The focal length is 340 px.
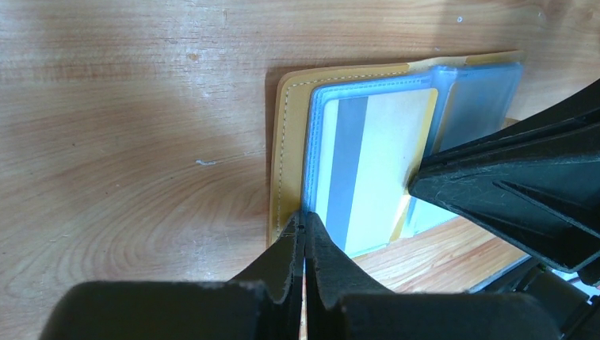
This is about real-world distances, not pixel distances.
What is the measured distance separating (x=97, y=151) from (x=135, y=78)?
0.078 feet

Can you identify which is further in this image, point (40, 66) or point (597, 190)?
point (597, 190)

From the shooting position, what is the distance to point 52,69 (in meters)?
0.083

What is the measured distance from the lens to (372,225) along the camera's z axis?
0.170 m

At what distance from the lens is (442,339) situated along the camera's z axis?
2.9 centimetres

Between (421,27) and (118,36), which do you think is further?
(421,27)

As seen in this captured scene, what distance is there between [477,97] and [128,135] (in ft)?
0.517

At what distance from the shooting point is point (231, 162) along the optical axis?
0.122 m

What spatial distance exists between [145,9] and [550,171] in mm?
154

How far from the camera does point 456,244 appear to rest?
0.897ft

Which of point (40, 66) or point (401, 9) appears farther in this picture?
point (401, 9)

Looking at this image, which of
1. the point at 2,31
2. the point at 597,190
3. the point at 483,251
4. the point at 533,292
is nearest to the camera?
the point at 2,31

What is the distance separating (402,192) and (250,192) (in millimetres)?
79

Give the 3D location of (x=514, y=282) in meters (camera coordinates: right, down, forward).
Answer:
(0.260, 0.136, 0.403)

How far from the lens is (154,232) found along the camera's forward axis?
0.119 meters

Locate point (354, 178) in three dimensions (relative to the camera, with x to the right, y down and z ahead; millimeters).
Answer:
(24, 4, 149)

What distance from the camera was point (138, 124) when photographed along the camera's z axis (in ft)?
0.327

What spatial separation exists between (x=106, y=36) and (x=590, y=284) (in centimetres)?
19.9

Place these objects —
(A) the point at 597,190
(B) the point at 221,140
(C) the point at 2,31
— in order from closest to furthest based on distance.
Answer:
(C) the point at 2,31 < (B) the point at 221,140 < (A) the point at 597,190

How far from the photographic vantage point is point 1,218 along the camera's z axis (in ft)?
0.302

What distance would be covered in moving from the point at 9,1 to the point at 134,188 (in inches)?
2.14

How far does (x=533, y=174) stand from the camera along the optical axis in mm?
139

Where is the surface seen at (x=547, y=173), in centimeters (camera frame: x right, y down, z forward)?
(10.1, 0.1, 13.7)
